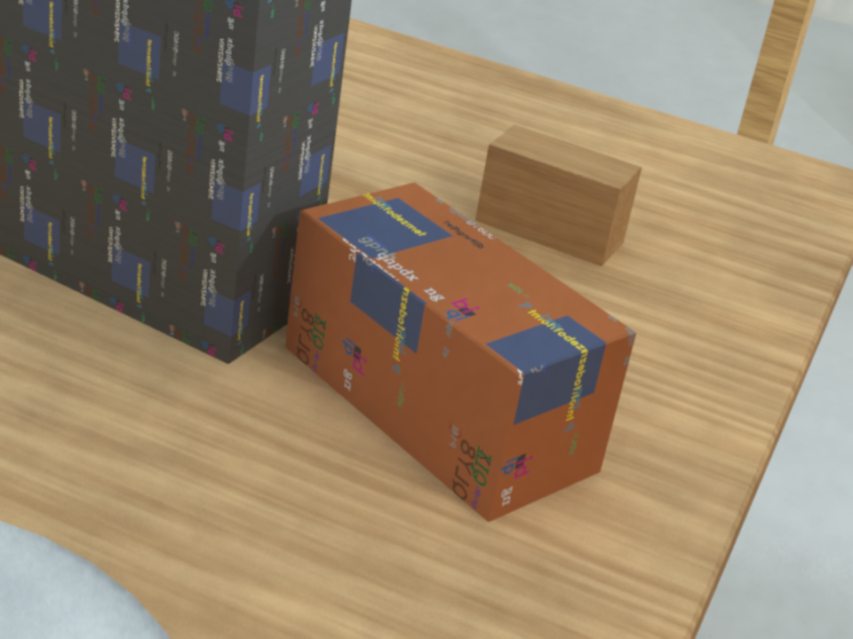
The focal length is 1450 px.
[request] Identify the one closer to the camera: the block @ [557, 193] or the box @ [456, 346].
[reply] box
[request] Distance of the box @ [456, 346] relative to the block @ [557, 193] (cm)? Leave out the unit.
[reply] 21.2
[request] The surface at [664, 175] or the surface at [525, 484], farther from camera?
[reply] surface at [664, 175]
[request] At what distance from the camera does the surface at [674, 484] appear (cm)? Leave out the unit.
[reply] 58.7
